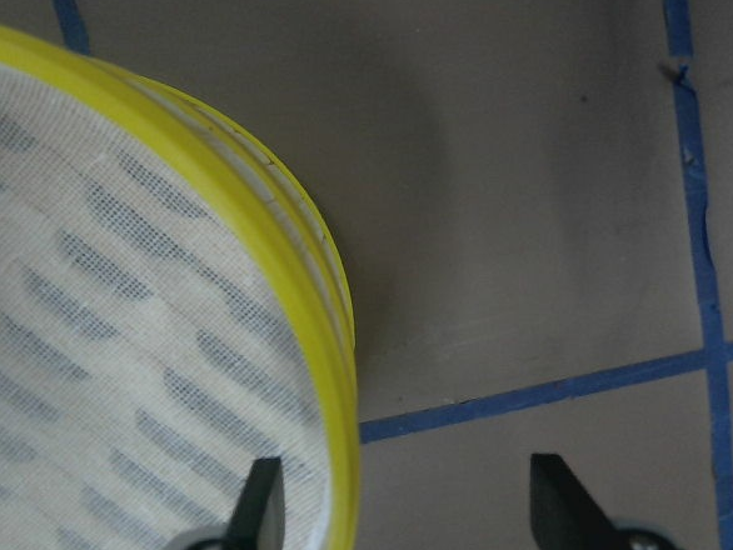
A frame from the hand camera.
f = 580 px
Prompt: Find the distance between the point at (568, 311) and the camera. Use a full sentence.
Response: Measured from the camera, the point at (568, 311) is 266mm away.

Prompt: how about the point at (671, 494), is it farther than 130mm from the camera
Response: Yes

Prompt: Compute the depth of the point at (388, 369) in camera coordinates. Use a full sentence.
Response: In this image, the depth of the point at (388, 369) is roughly 268mm.

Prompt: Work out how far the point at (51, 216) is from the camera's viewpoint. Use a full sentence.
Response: The range from the camera to the point at (51, 216) is 163mm.

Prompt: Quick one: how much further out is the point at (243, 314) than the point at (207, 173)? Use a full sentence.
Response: The difference in camera distance, the point at (243, 314) minus the point at (207, 173), is 42mm.

